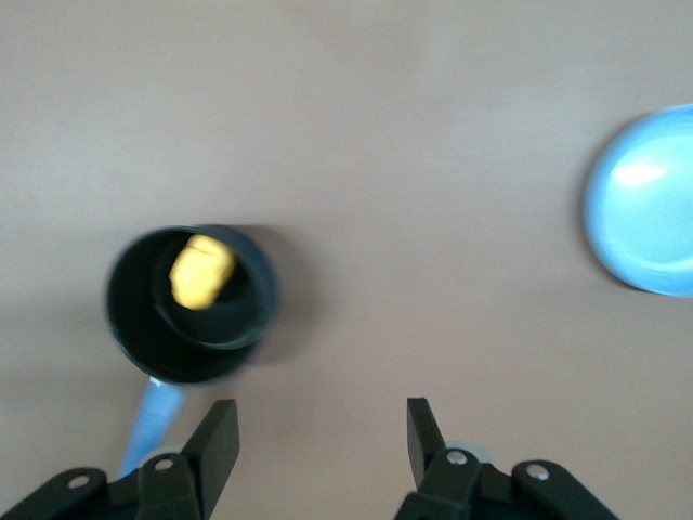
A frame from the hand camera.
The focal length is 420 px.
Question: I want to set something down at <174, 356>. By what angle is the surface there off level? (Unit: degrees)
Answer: 83 deg

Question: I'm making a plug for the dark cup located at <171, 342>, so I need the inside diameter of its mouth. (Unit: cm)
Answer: 15.5 centimetres

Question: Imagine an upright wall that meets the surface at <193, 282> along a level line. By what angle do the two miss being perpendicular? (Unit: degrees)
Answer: 18 deg

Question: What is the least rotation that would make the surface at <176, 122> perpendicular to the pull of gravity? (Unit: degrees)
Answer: 0 deg

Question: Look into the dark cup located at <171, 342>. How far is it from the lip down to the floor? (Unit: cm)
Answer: 7.5 centimetres

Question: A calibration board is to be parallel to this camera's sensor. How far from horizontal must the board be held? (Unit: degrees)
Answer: 11 deg

